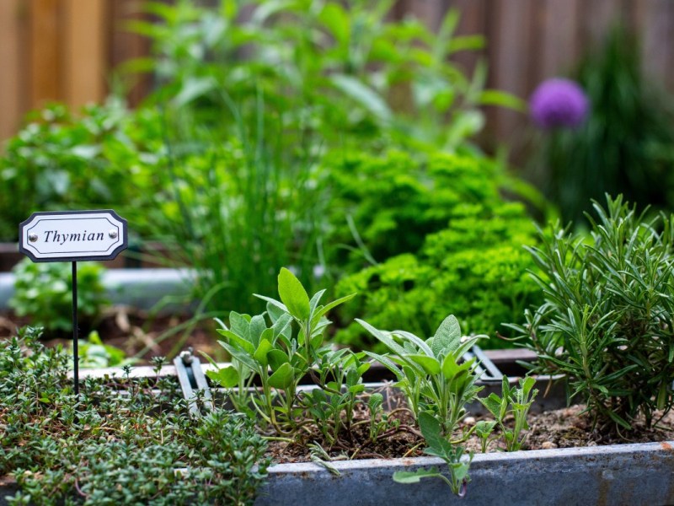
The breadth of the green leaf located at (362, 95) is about 2.7 cm.
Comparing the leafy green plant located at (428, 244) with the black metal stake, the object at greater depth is the leafy green plant.
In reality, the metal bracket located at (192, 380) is 2.1 cm wide.
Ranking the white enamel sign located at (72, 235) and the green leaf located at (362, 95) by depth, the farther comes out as the green leaf.
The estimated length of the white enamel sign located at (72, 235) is 7.9 cm.
